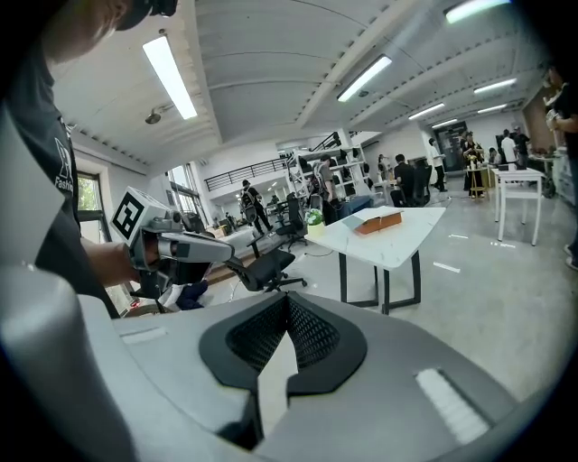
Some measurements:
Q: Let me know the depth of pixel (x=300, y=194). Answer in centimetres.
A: 309.0 centimetres.
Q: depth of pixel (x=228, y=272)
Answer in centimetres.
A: 235.7 centimetres.
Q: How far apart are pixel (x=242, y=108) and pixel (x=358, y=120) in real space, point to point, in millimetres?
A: 3335 millimetres.
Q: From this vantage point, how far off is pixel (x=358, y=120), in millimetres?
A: 3210 millimetres.
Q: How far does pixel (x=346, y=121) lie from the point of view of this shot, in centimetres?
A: 343.4 centimetres.
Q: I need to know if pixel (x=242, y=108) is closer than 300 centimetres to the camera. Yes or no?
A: Yes.
